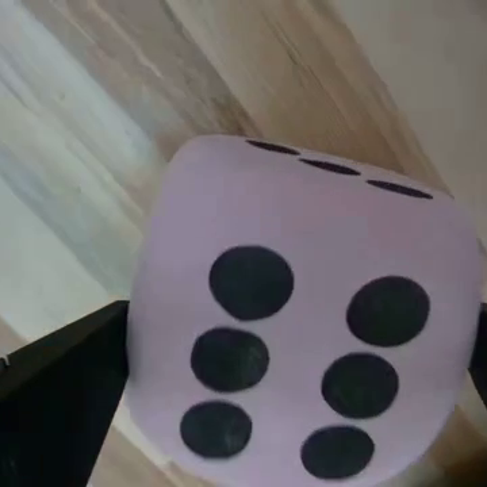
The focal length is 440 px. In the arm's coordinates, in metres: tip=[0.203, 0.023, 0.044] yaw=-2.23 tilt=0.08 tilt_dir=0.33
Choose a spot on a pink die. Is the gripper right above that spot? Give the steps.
Pink die: pixel (307, 311)
Going straight down, the gripper lands at: (303, 324)
Offset right in the picture ≈ 0.001 m
Offset up in the picture ≈ 0.012 m
Picture right, in the arm's axes = (cos(yaw), sin(yaw)) = (cos(-2.23), sin(-2.23)) = (-0.612, -0.790)
Picture up, in the arm's axes = (-sin(yaw), cos(yaw)) = (0.790, -0.612)
Move = offset right × picture right + offset up × picture up = 0.001 × (-0.612, -0.790) + 0.012 × (0.790, -0.612) = (0.009, -0.008) m
Goal = tip + move = (0.203, 0.023) + (0.009, -0.008) = (0.212, 0.015) m
Length of the move = √(0.009² + (-0.008)²) = 0.012 m
Lined up (within 0.02 m)? 0.012 < 0.02, so yes
